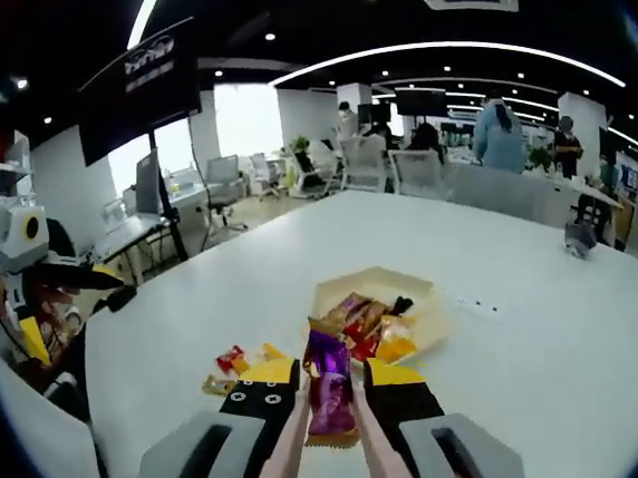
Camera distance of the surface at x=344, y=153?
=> Around 2.261 m.
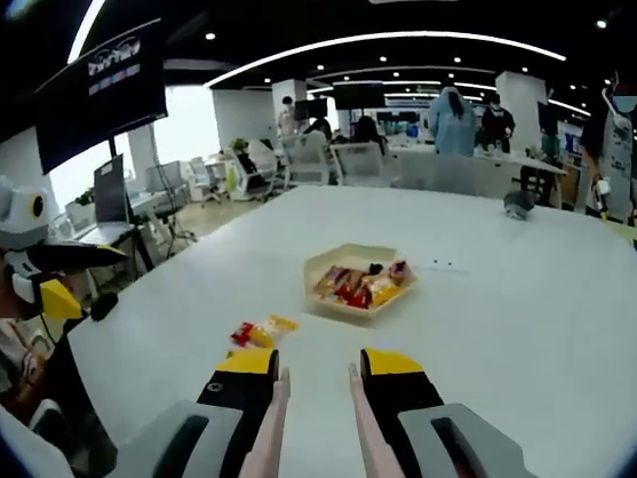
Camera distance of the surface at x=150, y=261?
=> Around 0.827 m.
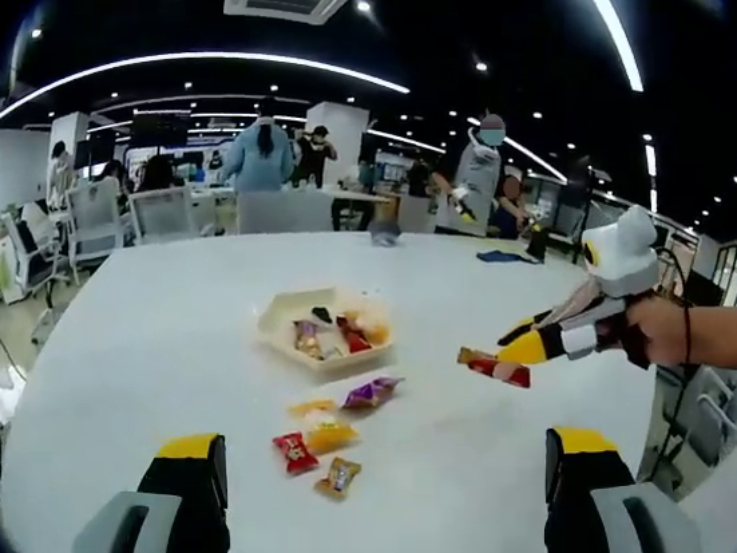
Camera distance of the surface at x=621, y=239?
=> Around 0.172 m.
